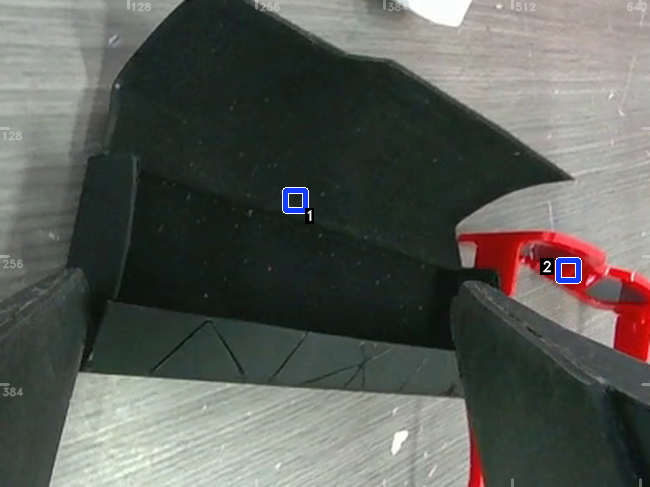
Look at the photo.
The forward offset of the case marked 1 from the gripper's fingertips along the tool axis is 2in.
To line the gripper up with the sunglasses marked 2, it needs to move 5in to the right.
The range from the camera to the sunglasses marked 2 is 12in.
